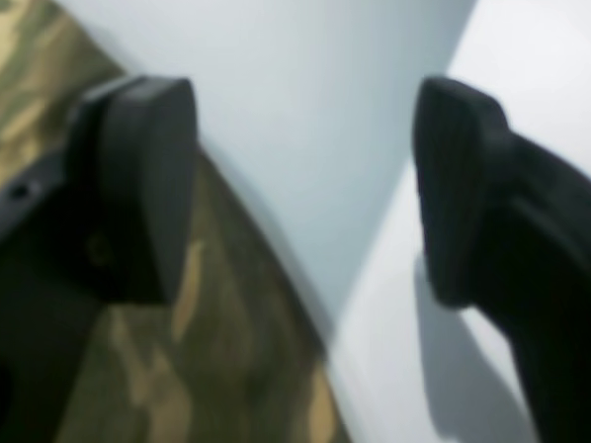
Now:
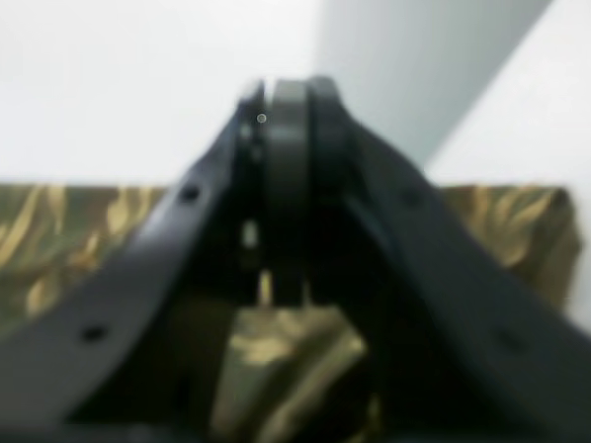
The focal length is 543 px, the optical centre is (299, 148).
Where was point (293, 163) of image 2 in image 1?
moved
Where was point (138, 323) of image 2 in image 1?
on the gripper
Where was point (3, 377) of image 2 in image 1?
on the gripper
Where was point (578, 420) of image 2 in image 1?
on the gripper
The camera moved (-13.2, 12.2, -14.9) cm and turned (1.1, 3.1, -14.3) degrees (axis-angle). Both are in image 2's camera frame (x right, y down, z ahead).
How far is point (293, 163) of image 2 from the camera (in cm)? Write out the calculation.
Match in image 1: it moved, so can't triangulate
Depth by eye ~ 9.4 cm
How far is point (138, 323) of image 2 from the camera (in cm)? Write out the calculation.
Match in image 1: it moves with the camera, so can't triangulate
Depth by eye ~ 6.2 cm
